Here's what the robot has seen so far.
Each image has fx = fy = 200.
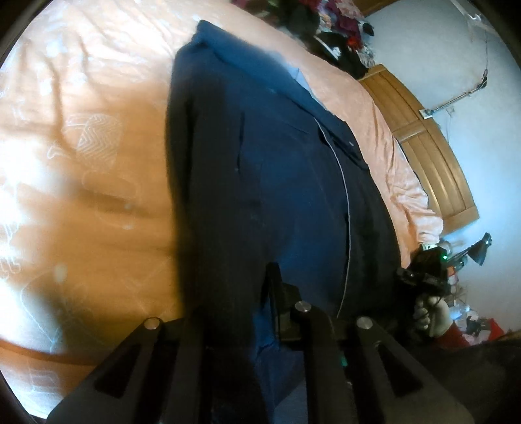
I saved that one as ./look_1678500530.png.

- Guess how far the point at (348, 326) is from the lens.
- 0.067 meters
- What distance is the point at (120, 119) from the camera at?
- 0.090 meters
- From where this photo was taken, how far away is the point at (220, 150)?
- 0.136 meters
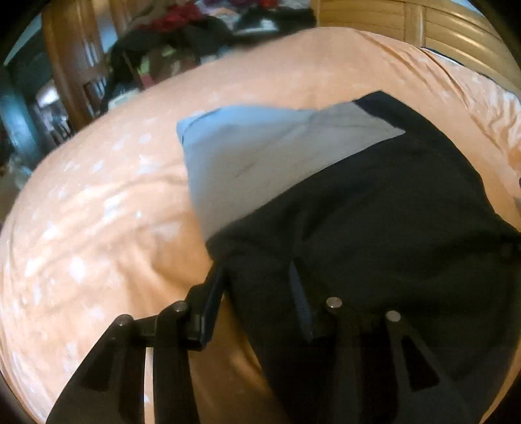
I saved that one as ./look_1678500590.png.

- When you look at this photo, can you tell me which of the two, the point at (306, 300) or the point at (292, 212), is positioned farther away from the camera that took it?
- the point at (292, 212)
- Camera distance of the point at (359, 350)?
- 0.051 meters
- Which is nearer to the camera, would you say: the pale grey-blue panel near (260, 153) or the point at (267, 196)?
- the point at (267, 196)
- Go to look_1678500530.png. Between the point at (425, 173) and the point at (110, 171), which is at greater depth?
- the point at (425, 173)
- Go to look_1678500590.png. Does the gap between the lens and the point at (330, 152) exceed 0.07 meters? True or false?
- true
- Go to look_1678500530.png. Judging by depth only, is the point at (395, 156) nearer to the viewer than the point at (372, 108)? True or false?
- true
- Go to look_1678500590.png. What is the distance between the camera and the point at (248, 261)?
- 0.125 meters
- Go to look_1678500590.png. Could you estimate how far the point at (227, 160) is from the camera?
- 0.180 meters
